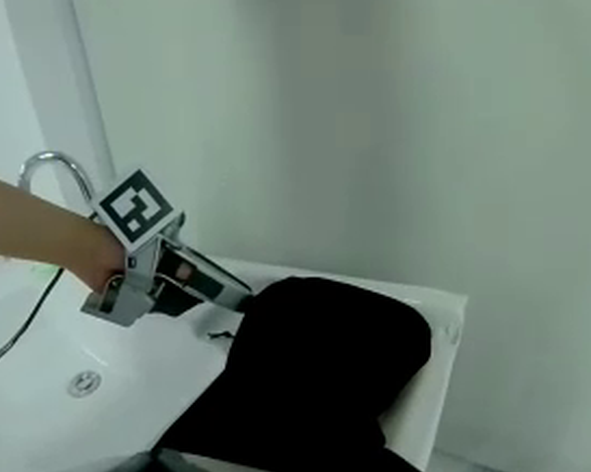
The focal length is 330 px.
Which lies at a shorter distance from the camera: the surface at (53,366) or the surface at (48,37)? the surface at (53,366)
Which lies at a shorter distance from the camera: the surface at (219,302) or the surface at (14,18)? the surface at (219,302)
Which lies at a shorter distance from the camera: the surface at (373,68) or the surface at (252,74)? the surface at (373,68)
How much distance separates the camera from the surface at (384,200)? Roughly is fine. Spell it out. four hundred eighty-seven millimetres
